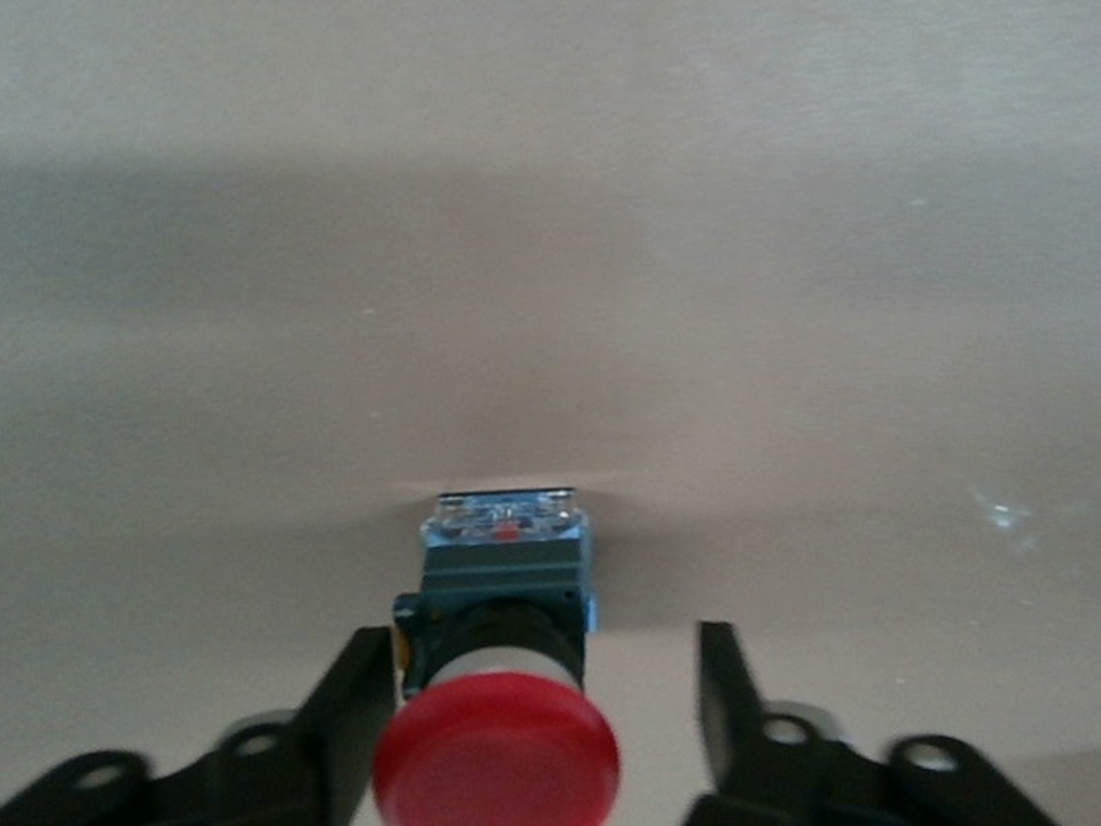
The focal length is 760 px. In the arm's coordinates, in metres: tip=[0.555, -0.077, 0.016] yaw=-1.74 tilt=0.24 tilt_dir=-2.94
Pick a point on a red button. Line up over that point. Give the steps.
Red button: at (494, 726)
Going straight down, the gripper lands at: (544, 587)
Error right in the image ≈ -0.008 m
Error up in the image ≈ 0.026 m, after correcting for the viewing angle (in raw pixels, the point is below the landing spot)
Image right, in the arm's axes = (cos(yaw), sin(yaw)) = (cos(-1.74), sin(-1.74)) = (-0.168, -0.986)
Image up, in the arm's axes = (-sin(yaw), cos(yaw)) = (0.986, -0.168)
Move = error right * image right + error up * image up = -0.008 * (-0.168, -0.986) + 0.026 * (0.986, -0.168) = (0.027, 0.004) m
Target = tip + move = (0.555, -0.077) + (0.027, 0.004) = (0.582, -0.073) m
Distance to move = sqrt(0.027^2 + 0.004^2) = 0.027 m
Lined up already (within 0.02 m)? 0.027 >= 0.02, so no
